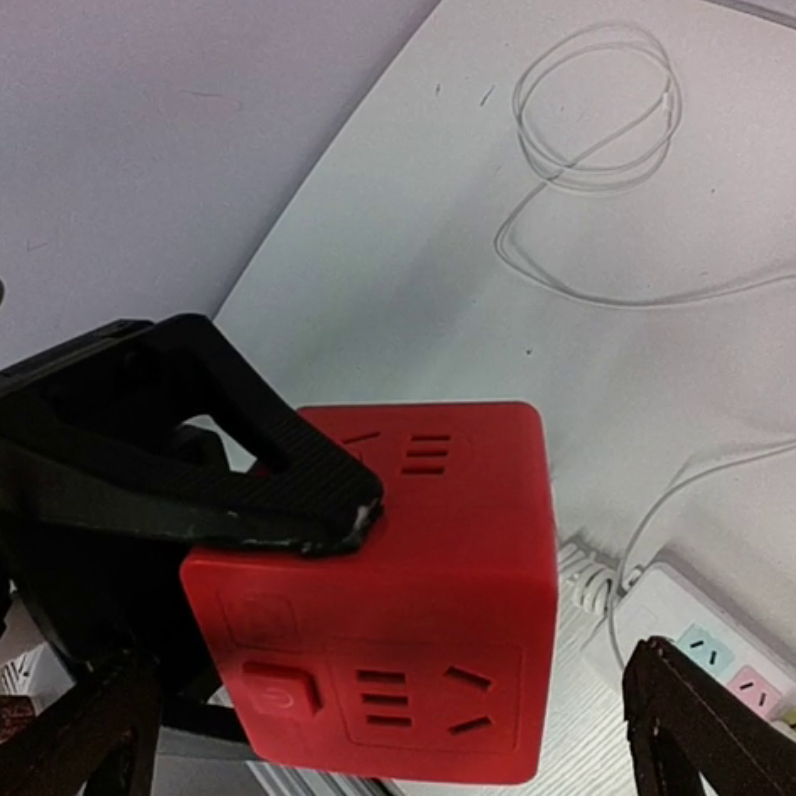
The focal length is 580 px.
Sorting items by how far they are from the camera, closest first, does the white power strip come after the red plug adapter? yes
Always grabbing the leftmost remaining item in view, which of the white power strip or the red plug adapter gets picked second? the white power strip
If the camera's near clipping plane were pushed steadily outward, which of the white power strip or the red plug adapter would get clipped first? the red plug adapter
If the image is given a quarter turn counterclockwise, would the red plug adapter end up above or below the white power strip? below
